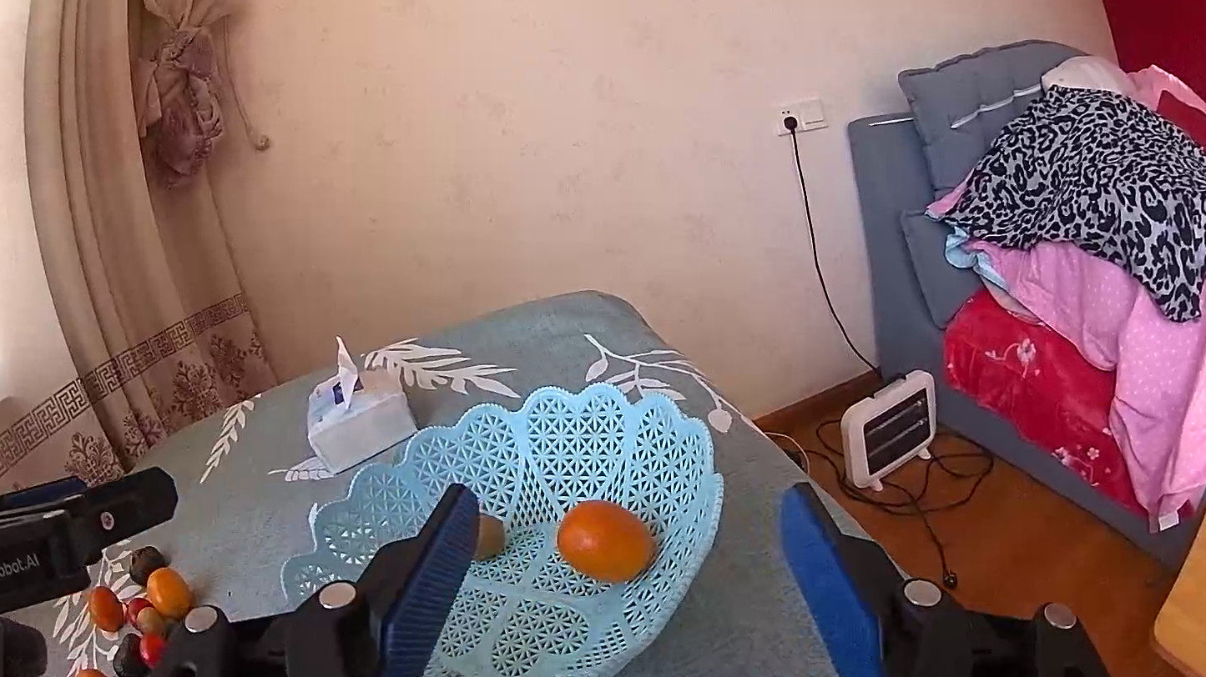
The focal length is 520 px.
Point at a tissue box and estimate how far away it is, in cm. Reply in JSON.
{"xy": [354, 419], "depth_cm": 38.5}
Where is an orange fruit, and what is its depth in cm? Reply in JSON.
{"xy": [608, 539], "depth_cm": 20.5}
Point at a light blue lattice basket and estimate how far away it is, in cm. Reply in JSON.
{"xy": [631, 431], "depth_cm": 26.2}
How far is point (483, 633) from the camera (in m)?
0.205
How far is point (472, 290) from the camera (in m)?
1.195
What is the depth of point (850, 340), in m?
1.508
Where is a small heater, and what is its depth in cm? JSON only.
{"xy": [890, 428], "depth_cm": 116.6}
